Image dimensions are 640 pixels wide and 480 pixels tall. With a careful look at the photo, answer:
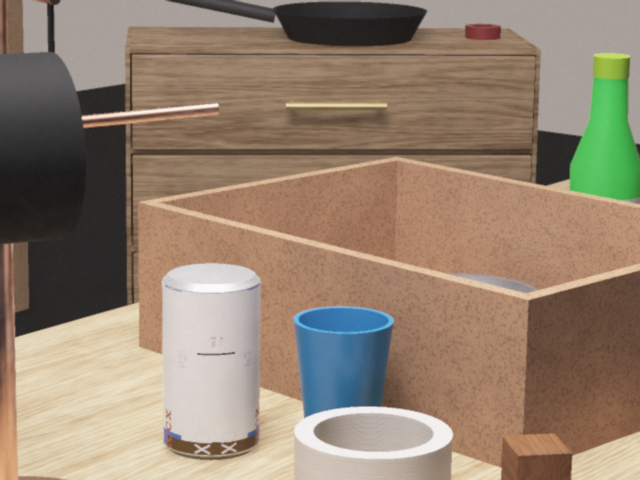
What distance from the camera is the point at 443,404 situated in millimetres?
1297

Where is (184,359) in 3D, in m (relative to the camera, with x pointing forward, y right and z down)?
(1.258, -0.090, 0.079)

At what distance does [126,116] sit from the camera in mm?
1103

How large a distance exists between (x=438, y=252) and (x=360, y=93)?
3.830 ft

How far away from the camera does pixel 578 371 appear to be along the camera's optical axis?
128.0 centimetres

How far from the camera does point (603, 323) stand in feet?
4.235

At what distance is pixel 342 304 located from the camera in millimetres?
1354

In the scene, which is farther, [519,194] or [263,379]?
[519,194]

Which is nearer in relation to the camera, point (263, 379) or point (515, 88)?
point (263, 379)

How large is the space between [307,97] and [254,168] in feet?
0.436

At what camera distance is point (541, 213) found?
158.4 cm

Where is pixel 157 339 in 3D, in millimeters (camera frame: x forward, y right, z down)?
(1514, -130, 80)

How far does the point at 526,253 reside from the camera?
1.603 m

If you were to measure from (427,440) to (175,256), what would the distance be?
350mm

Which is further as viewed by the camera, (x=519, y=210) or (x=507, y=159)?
(x=507, y=159)

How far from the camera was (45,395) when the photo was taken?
4.611ft

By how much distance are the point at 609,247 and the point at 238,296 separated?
0.410 m
